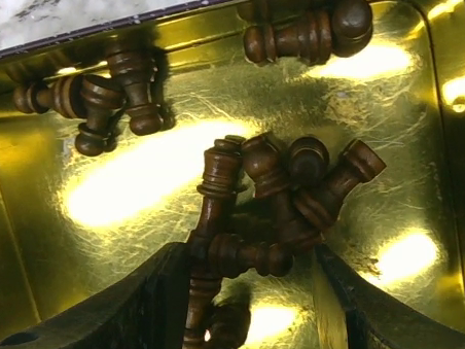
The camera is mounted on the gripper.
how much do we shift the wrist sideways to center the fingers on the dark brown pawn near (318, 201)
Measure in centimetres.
2.3 to the right

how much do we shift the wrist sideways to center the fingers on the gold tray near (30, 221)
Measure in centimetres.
8.9 to the left

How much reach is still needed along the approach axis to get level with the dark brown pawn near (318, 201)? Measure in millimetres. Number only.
12

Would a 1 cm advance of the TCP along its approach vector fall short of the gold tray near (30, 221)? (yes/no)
yes

